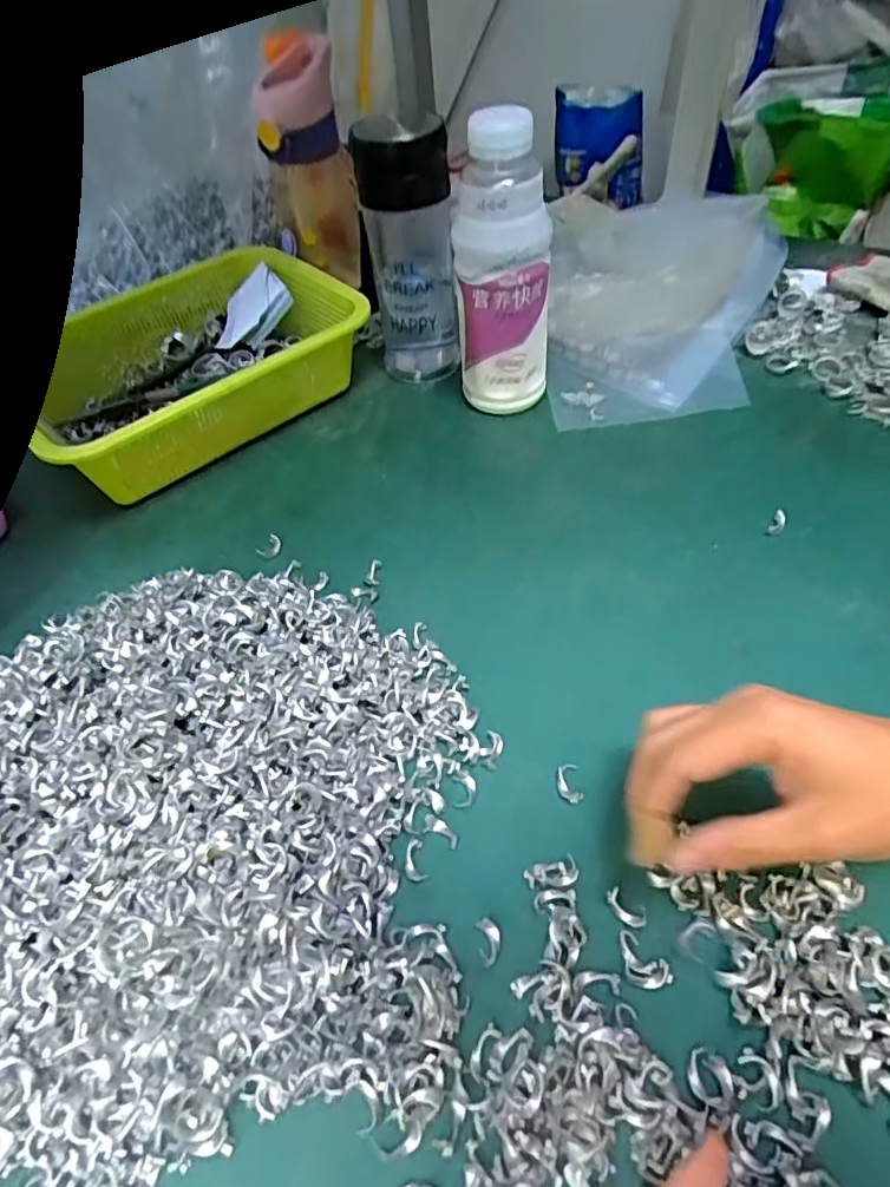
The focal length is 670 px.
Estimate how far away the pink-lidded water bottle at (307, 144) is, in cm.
60.7
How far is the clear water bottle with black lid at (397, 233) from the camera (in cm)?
51.8
